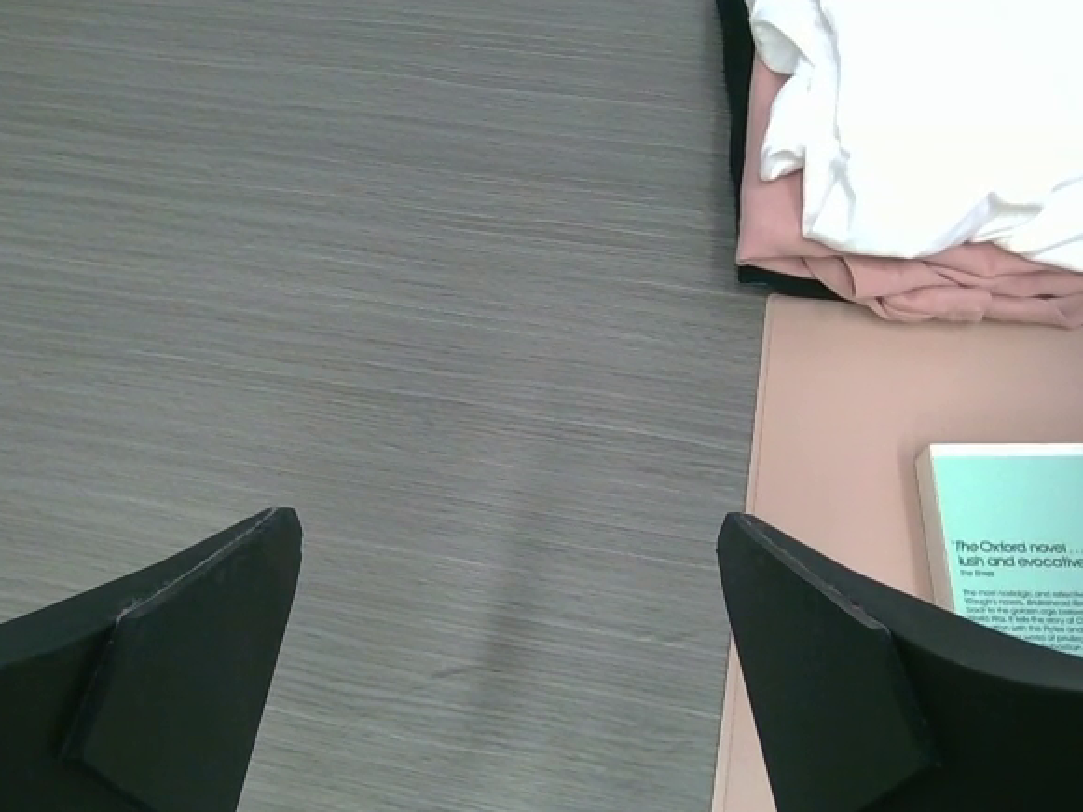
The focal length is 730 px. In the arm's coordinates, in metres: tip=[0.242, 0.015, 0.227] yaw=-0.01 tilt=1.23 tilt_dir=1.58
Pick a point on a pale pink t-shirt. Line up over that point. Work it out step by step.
Pale pink t-shirt: pixel (927, 278)
Where the gripper would land: (536, 632)
Offset right in the picture ≈ 0.194 m
Offset up in the picture ≈ 0.166 m
Picture right, in the arm's axes = (cos(yaw), sin(yaw)) = (cos(-0.01), sin(-0.01)) = (1.000, -0.010)
Picture up, in the arm's axes = (-sin(yaw), cos(yaw)) = (0.010, 1.000)
Move = offset right * picture right + offset up * picture up = 0.194 * (1.000, -0.010) + 0.166 * (0.010, 1.000) = (0.196, 0.164) m
Target = tip + move = (0.242, 0.015) + (0.196, 0.164) = (0.438, 0.179) m
Length of the move = sqrt(0.196^2 + 0.164^2) = 0.256 m
Already lined up (within 0.02 m)? 0.256 >= 0.02, so no
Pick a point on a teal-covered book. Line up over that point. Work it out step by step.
Teal-covered book: pixel (1029, 531)
Where the gripper would land: (536, 632)
Offset right in the picture ≈ 0.221 m
Offset up in the picture ≈ 0.040 m
Picture right, in the arm's axes = (cos(yaw), sin(yaw)) = (cos(-0.01), sin(-0.01)) = (1.000, -0.010)
Picture up, in the arm's axes = (-sin(yaw), cos(yaw)) = (0.010, 1.000)
Move = offset right * picture right + offset up * picture up = 0.221 * (1.000, -0.010) + 0.040 * (0.010, 1.000) = (0.221, 0.038) m
Target = tip + move = (0.242, 0.015) + (0.221, 0.038) = (0.463, 0.053) m
Length of the move = sqrt(0.221^2 + 0.038^2) = 0.224 m
Already lined up (within 0.02 m)? 0.224 >= 0.02, so no
